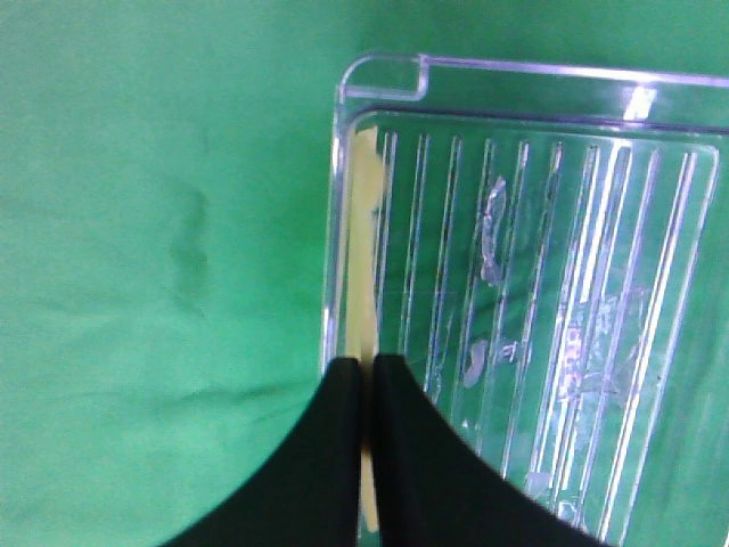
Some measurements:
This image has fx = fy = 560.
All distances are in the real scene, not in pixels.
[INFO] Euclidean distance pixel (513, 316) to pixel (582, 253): 0.032 metres
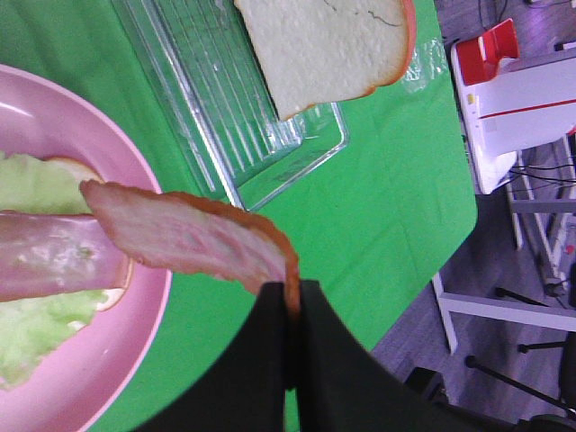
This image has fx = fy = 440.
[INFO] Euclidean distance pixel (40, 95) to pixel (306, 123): 0.229 metres
